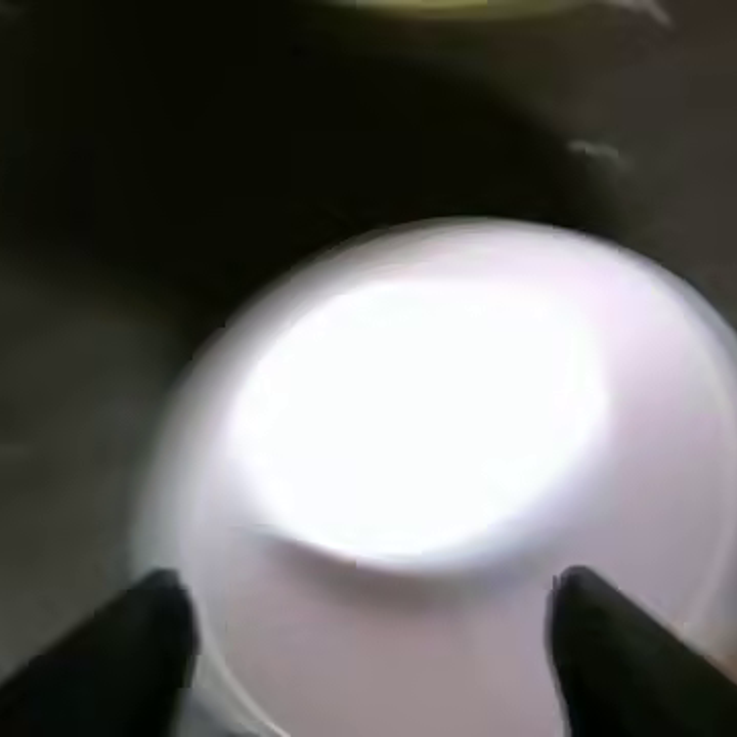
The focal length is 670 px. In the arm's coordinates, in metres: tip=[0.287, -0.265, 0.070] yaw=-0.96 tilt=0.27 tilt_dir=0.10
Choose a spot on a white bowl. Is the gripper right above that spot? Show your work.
White bowl: pixel (416, 410)
Spot straight below the gripper: (321, 446)
Offset right in the picture: about 0.024 m
Offset up in the picture: about 0.009 m
Picture right, in the arm's axes = (cos(yaw), sin(yaw)) = (cos(-0.96), sin(-0.96)) = (0.574, -0.819)
Picture up, in the arm's axes = (-sin(yaw), cos(yaw)) = (0.819, 0.574)
Move = offset right * picture right + offset up * picture up = 0.024 * (0.574, -0.819) + 0.009 * (0.819, 0.574) = (0.021, -0.014) m
Target = tip + move = (0.287, -0.265) + (0.021, -0.014) = (0.308, -0.279) m
Distance to move = sqrt(0.021^2 + (-0.014)^2) = 0.025 m
Lined up (within 0.02 m)? 0.025 >= 0.02, so no
